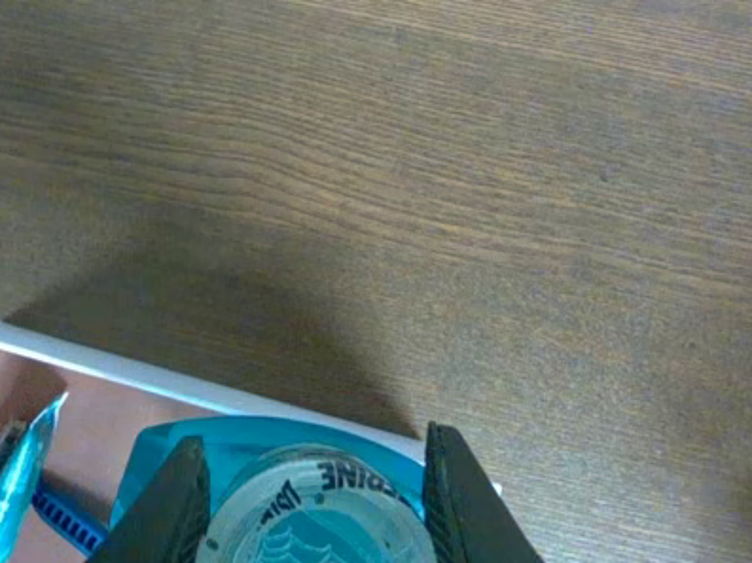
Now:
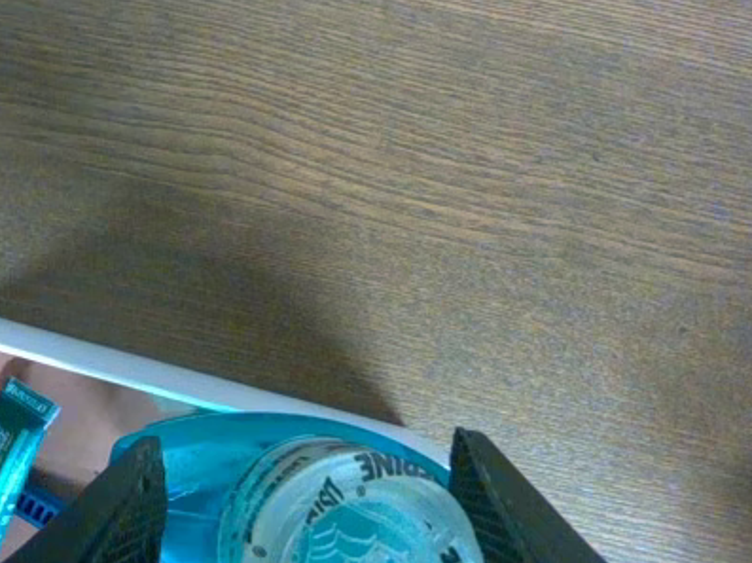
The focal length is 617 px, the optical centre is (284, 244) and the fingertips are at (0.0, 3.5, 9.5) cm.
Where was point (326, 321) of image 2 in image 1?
[344, 336]
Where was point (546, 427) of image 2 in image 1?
[558, 439]
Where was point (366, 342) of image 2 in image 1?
[383, 356]
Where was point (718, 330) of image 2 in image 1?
[728, 346]
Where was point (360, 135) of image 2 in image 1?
[376, 158]
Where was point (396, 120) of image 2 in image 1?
[410, 144]
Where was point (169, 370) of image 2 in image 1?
[193, 380]
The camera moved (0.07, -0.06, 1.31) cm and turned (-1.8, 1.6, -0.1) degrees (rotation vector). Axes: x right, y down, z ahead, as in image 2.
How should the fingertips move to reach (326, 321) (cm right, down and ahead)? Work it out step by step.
Same point in image 1: (344, 336)
Lens distortion: small
With the camera's turn undone = (344, 336) rotated by (1.8, -1.6, 0.1) degrees = (326, 316)
Shift in y = 316 - 321 = -5 px, too small to triangulate
Depth ~ 25.8 cm
Right of the camera = (x - centre x) * depth / focal length = (326 - 284) * 25.8 / 617 = 1.8 cm
Down from the camera = (y - centre y) * depth / focal length = (321 - 244) * 25.8 / 617 = 3.2 cm
Offset = (right, down, depth) - fingertips = (1.8, 3.2, 25.8) - (0.0, 3.5, 9.5) = (1.8, -0.3, 16.3) cm
Would the fingertips close on that exact spot? no
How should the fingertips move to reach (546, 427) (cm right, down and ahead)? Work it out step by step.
Same point in image 1: (558, 439)
Lens distortion: small
With the camera's turn undone = (558, 439) rotated by (1.8, -1.6, 0.1) degrees = (535, 416)
Shift in x = 535 - 546 = -11 px
Pixels from centre = 535 - 284 = 251 px
Depth = (focal length * move right - pixels from centre * move ahead) / shift = (617 * 0.07 - 251 * 1.31) / (-11) = (43.19 - 328.81) / (-11) = -285.62 / (-11) = 26.0 cm
Right of the camera = (x - centre x) * depth / focal length = (546 - 284) * 26.0 / 617 = 11.0 cm
Down from the camera = (y - centre y) * depth / focal length = (427 - 244) * 26.0 / 617 = 7.7 cm
Offset = (right, down, depth) - fingertips = (11.0, 7.7, 26.0) - (0.0, 3.5, 9.5) = (11.0, 4.2, 16.5) cm
Would the fingertips close on that exact spot? no
